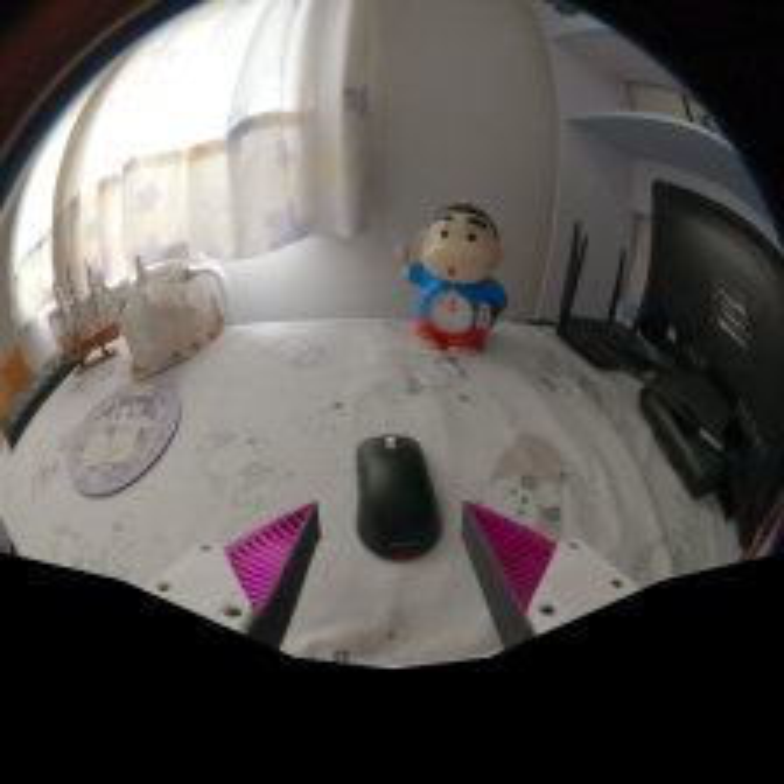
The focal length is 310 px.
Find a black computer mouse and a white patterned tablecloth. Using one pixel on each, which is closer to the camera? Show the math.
Black computer mouse: at (397, 495), depth: about 23.4 cm
White patterned tablecloth: at (281, 414), depth: about 33.7 cm
Comparison: 23.4 < 33.7
Closer to the camera: black computer mouse
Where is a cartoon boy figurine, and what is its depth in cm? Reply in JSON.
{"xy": [456, 281], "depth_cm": 38.9}
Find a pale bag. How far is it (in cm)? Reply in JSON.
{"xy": [169, 320], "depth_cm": 37.9}
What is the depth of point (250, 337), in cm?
48.5
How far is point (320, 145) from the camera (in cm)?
50.2
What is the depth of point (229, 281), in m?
0.699
